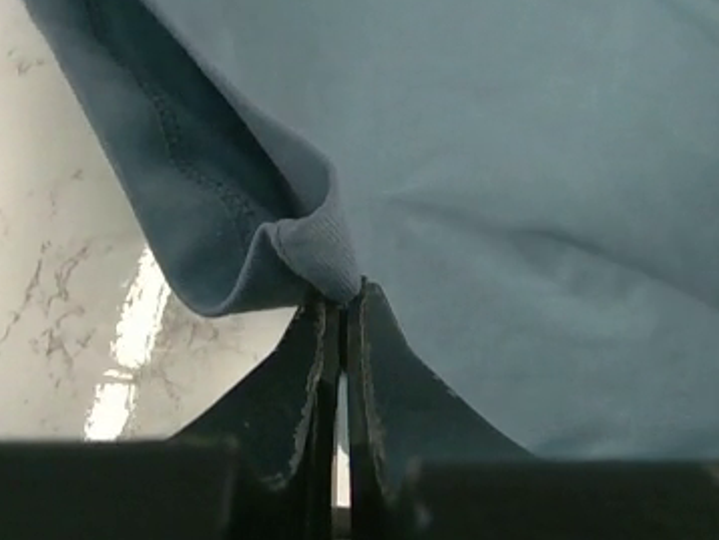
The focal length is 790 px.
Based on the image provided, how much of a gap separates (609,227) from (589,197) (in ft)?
0.07

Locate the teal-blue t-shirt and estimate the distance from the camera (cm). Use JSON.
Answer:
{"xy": [543, 11], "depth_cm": 35.6}

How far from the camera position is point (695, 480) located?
0.110ft

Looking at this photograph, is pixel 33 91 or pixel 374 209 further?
pixel 374 209

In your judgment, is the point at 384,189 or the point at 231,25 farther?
the point at 384,189

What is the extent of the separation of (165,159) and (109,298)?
7.8 centimetres

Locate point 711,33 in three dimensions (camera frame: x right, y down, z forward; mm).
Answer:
(187, -126, 407)

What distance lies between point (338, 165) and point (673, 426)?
247mm

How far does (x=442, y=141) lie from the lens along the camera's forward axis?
0.35 m

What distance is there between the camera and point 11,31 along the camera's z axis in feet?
0.84

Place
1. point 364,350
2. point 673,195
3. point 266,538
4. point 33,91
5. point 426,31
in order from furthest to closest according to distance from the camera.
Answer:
point 673,195 → point 426,31 → point 33,91 → point 364,350 → point 266,538

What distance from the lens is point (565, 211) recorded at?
1.280 feet

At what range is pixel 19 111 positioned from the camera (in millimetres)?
265

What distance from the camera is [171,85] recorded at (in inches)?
10.18

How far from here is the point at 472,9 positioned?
0.34 meters

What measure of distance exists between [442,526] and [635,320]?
41.1 centimetres

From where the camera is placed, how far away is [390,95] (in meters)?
0.33

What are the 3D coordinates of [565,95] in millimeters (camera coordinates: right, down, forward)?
(100, -85, 375)
